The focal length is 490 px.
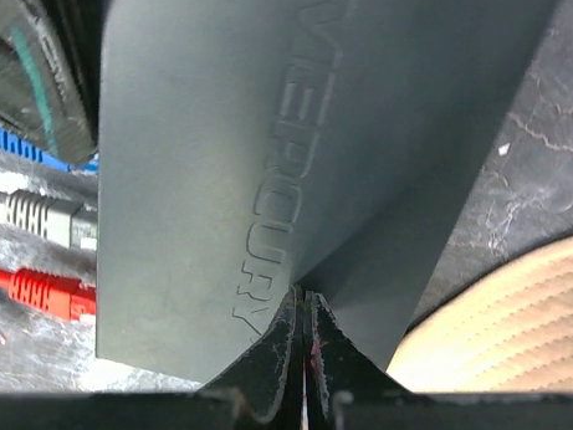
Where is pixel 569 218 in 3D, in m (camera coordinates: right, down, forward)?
(0.093, 0.001, 0.154)

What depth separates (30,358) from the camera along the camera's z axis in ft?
0.704

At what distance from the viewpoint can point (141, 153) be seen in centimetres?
13.1

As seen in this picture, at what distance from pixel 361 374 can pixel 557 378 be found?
0.320ft

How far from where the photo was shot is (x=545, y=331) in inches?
5.95

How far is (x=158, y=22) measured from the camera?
0.378ft

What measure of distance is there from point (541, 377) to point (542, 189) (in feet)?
0.199

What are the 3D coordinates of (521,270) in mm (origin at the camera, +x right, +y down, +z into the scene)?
(78, 18, 156)

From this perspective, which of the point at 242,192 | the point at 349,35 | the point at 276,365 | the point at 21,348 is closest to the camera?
the point at 276,365

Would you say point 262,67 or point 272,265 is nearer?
point 262,67

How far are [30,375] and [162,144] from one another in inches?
6.01

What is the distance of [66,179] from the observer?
16.9cm

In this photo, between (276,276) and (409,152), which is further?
(276,276)

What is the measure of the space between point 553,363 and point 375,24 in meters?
0.117

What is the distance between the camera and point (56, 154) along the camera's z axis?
0.137m

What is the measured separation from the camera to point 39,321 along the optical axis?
7.99 inches

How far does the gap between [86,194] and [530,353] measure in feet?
0.521

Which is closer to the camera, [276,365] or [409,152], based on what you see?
[276,365]

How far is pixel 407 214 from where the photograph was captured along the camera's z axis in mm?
133

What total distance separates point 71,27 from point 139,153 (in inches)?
1.30

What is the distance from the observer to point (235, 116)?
0.124 metres

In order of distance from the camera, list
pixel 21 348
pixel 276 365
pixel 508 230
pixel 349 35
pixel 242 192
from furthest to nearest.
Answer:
pixel 21 348, pixel 508 230, pixel 242 192, pixel 349 35, pixel 276 365

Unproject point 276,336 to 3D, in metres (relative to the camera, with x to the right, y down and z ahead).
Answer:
(-0.002, 0.027, 0.106)
